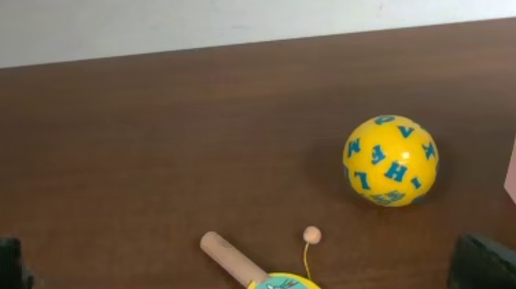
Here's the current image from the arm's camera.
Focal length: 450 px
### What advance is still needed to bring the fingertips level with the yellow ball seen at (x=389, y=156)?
about 19.4 centimeters

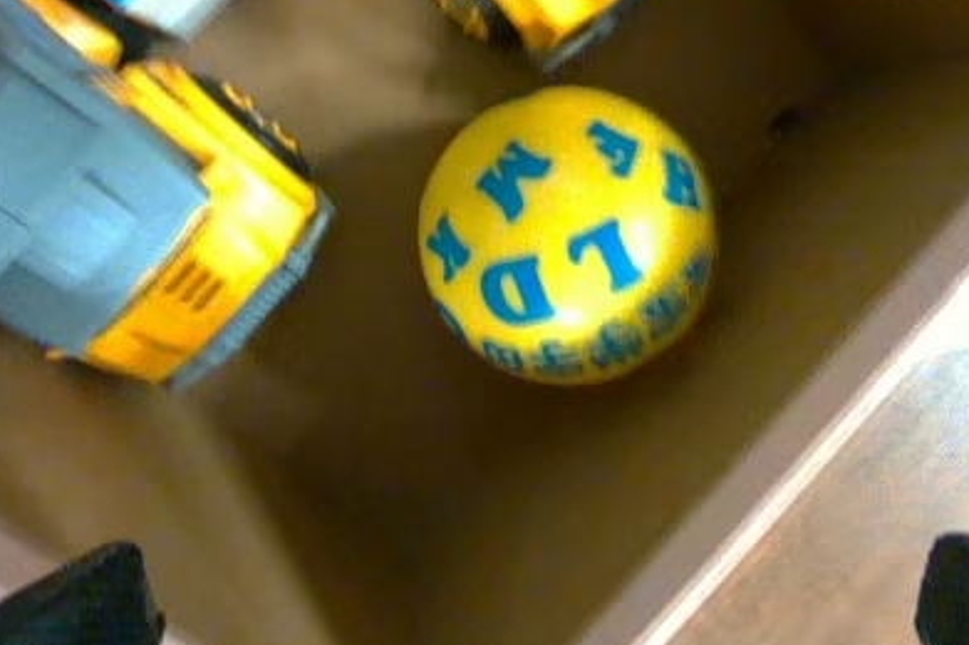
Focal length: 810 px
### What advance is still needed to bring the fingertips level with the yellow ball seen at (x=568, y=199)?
about 7.9 centimeters

